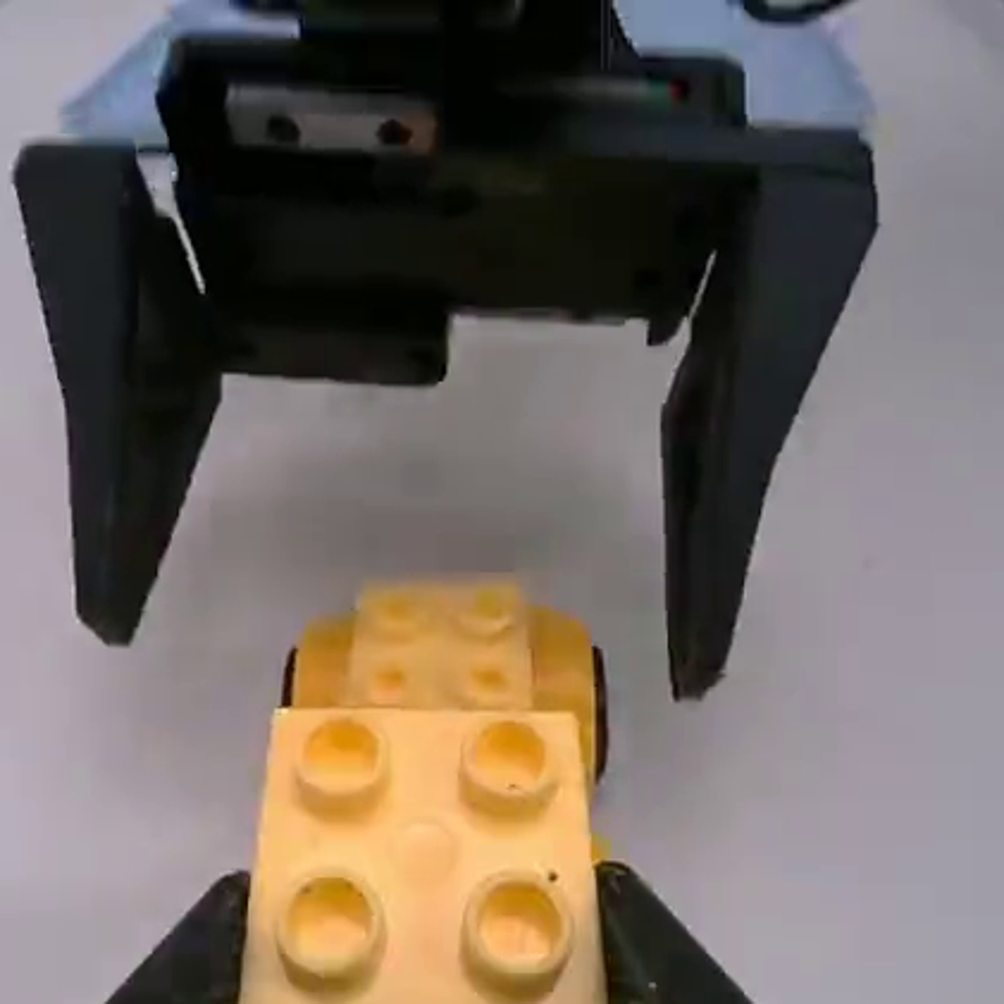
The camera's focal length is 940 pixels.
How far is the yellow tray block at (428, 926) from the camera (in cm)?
8.1
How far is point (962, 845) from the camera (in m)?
0.176
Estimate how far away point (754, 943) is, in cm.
16.5
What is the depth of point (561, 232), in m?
0.163
